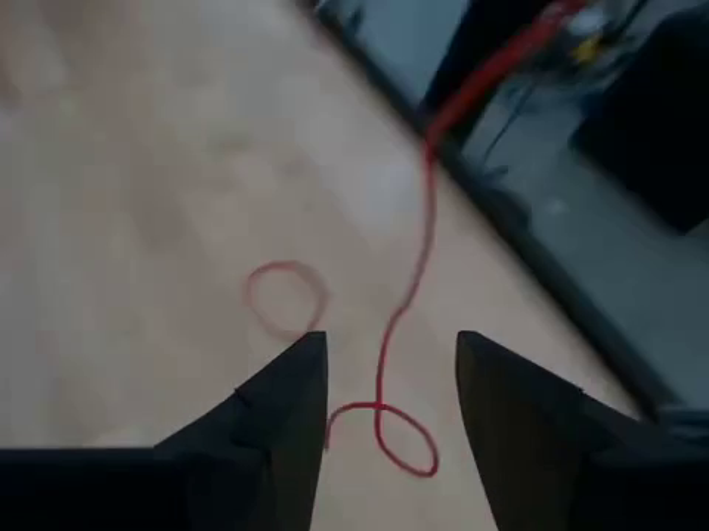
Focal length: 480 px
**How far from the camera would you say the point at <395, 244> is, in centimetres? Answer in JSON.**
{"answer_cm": 42.6}

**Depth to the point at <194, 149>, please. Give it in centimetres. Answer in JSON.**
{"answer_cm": 42.5}

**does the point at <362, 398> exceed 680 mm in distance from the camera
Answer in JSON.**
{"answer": false}

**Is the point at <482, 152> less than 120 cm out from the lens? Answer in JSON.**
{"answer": false}

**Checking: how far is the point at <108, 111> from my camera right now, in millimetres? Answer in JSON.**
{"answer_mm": 423}

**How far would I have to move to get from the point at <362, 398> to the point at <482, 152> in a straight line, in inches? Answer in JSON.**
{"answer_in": 69.1}

